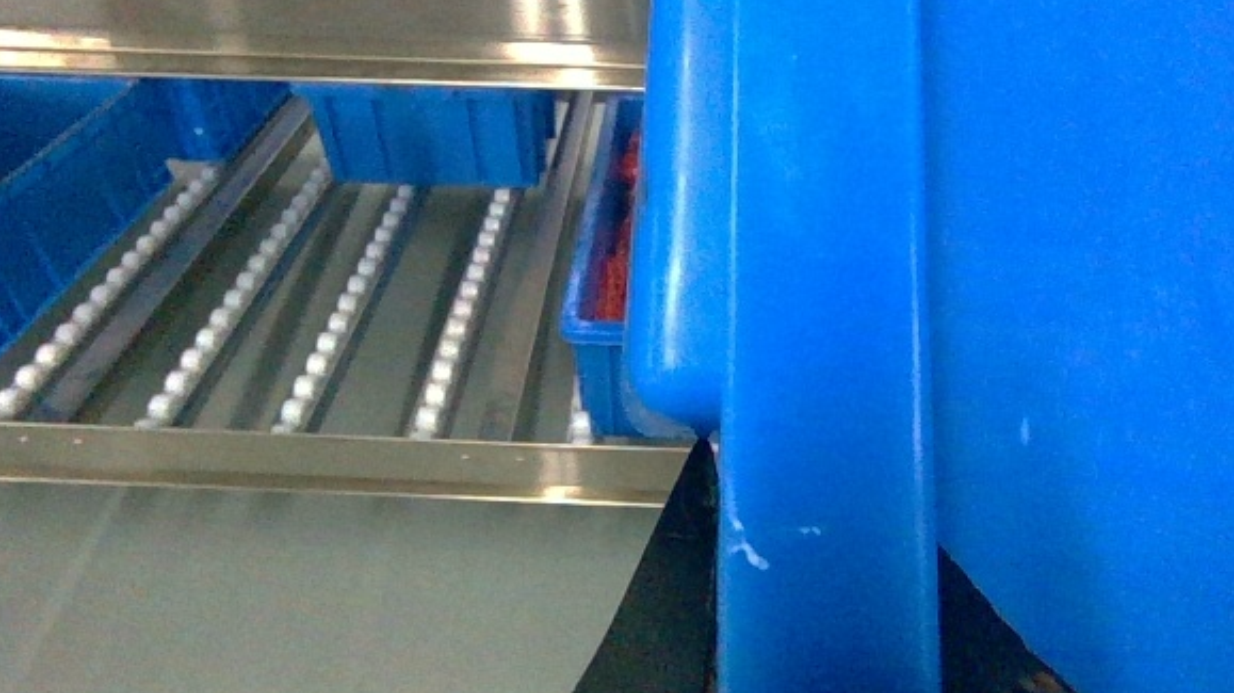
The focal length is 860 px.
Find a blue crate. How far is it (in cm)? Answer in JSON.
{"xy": [388, 135], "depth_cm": 123.8}
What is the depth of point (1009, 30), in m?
0.235
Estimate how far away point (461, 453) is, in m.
0.908
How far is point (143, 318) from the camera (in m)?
1.070
